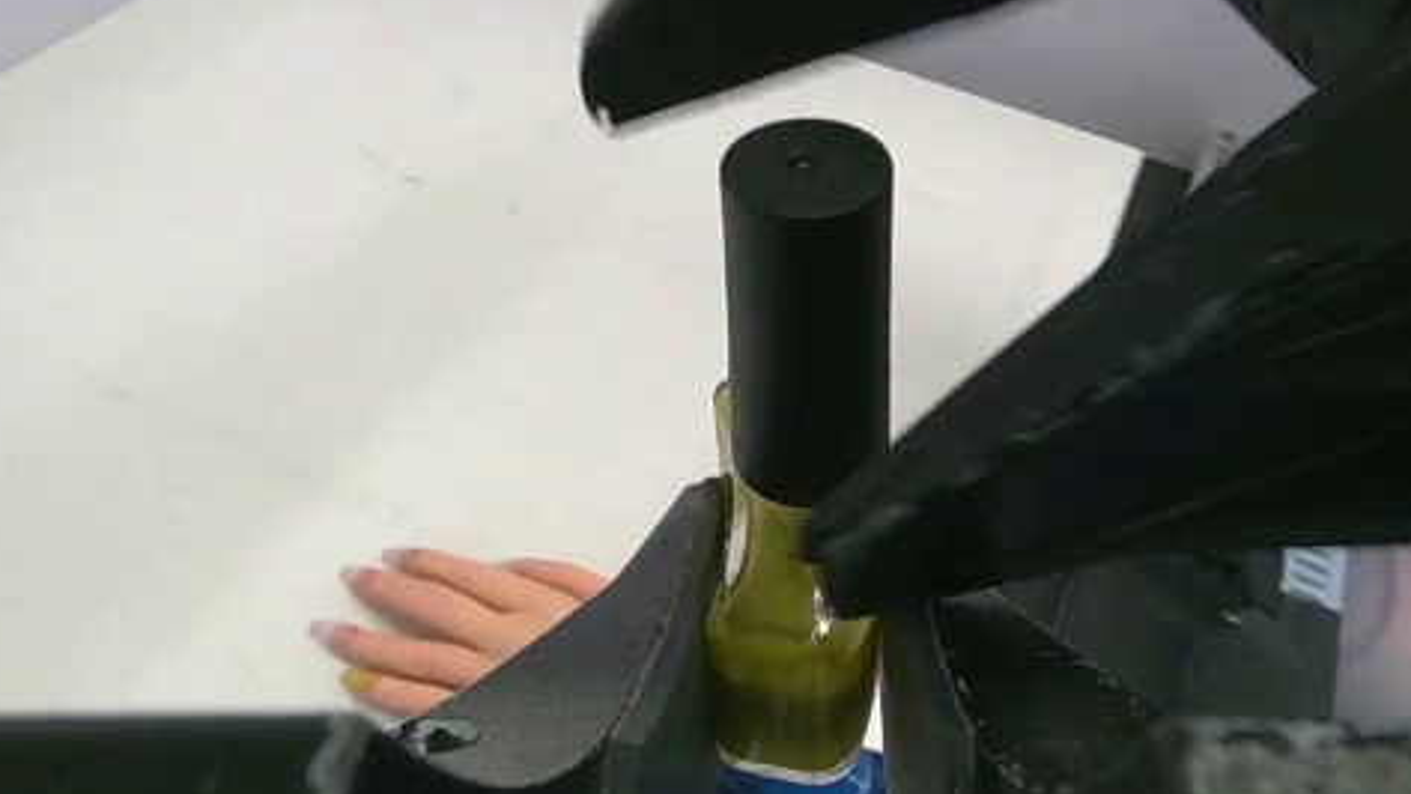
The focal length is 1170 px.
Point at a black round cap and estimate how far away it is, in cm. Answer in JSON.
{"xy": [806, 180], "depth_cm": 9.6}
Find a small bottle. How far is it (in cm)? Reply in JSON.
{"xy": [800, 410], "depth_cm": 10.7}
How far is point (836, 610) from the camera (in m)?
0.10
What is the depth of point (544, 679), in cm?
8.6
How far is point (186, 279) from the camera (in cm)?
64.3
